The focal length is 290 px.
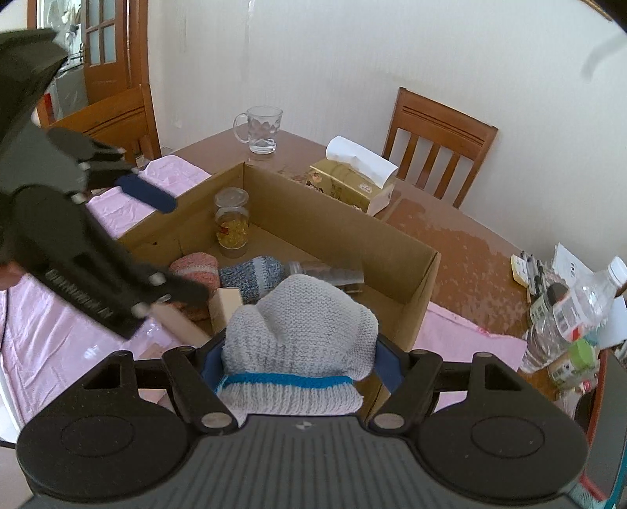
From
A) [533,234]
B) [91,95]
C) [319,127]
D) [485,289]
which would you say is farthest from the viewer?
[91,95]

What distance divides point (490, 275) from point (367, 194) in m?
0.27

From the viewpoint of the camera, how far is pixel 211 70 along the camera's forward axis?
1257 millimetres

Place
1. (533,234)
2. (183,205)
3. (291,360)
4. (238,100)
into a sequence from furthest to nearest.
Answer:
1. (238,100)
2. (533,234)
3. (183,205)
4. (291,360)

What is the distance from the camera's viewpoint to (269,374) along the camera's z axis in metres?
0.10

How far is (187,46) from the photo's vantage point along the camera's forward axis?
121.4cm

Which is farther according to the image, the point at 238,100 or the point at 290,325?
the point at 238,100

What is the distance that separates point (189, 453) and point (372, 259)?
0.33 metres

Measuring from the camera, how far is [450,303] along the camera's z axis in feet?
1.29

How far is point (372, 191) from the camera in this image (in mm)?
458

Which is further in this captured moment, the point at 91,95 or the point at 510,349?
the point at 91,95

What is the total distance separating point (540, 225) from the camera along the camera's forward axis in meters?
0.85

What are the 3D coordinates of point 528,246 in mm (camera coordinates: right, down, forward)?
(916, -90, 926)

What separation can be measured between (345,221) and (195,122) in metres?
1.66

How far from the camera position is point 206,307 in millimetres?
317

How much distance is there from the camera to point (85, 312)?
0.347 ft

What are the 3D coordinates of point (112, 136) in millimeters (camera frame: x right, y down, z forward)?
(-518, -360, 606)

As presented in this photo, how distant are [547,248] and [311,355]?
1.25 metres

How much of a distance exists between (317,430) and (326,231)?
1.076 ft

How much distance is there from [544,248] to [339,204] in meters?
1.08

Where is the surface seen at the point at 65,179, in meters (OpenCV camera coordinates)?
(-0.143, -0.054, 0.126)

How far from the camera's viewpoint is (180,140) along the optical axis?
1744 mm

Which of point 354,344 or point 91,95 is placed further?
point 91,95
